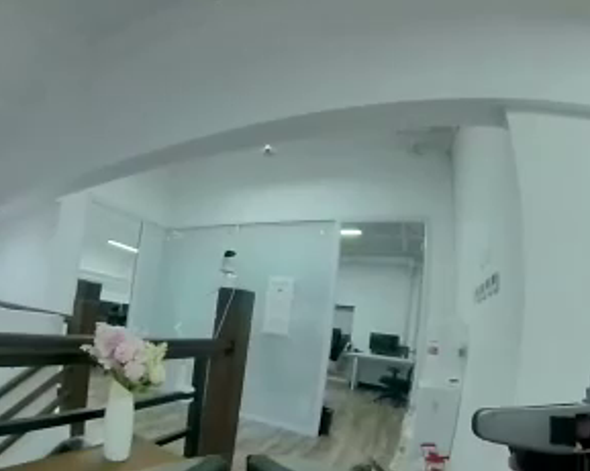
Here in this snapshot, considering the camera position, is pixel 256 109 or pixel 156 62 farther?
pixel 156 62

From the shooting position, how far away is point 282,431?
2.74m

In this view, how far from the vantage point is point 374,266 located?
17.312ft

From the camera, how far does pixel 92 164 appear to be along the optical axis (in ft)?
7.02

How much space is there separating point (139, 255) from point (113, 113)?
2102 millimetres

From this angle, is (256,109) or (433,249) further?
(433,249)

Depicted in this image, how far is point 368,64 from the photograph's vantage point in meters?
1.51

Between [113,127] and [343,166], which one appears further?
[343,166]

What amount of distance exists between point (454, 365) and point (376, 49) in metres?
1.92

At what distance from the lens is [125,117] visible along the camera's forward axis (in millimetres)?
2130

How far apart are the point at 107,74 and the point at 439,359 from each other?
3561 mm

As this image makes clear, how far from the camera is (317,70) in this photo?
1603mm

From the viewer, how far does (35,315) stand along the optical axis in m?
1.66

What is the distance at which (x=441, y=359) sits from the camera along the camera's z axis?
1956 mm

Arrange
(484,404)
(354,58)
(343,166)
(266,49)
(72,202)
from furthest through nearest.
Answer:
(343,166), (72,202), (266,49), (354,58), (484,404)

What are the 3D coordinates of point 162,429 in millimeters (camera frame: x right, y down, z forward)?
(-1164, 1738, 2246)

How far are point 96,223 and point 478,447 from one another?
4.25 m

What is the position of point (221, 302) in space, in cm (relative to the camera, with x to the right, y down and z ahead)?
(-36.4, 33.3, 149.2)

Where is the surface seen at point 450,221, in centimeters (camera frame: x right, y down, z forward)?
(152.4, -17.8, 304.7)

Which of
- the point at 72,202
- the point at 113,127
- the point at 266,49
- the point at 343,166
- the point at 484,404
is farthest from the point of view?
the point at 343,166

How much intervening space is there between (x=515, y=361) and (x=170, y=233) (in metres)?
4.14

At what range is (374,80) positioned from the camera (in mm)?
1465

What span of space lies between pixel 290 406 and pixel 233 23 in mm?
3417
